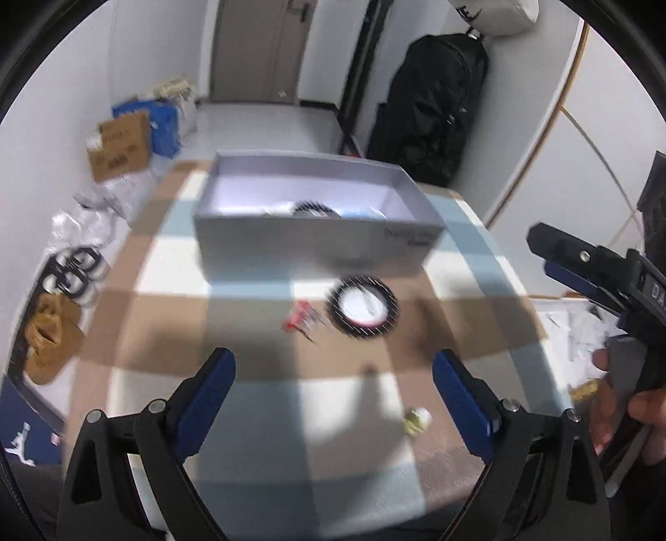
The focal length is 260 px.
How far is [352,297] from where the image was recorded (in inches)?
7.69

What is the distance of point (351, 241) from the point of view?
0.574ft

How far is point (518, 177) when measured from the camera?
0.358m

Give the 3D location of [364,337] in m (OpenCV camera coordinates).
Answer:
(0.022, 0.037, 0.174)

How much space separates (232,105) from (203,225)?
239.6 cm

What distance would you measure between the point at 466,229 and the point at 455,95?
0.944ft

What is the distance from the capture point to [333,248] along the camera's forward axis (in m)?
0.176

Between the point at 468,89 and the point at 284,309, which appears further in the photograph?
the point at 468,89

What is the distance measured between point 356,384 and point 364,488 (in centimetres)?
6.8

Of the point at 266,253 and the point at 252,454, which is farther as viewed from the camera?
the point at 266,253

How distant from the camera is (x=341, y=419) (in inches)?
5.41

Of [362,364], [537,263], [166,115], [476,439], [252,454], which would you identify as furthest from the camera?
[166,115]

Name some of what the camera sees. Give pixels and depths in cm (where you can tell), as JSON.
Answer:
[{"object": "checked tablecloth", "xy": [267, 400], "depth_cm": 13.6}, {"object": "little pale ring", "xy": [416, 418]}, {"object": "open grey box", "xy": [316, 239], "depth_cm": 16.7}]

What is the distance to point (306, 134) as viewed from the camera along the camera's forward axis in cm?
148.9

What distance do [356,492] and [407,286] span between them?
0.167m

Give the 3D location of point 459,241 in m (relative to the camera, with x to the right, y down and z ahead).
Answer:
(0.155, -0.051, 0.285)

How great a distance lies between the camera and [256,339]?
0.524 ft

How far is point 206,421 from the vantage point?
0.237 feet
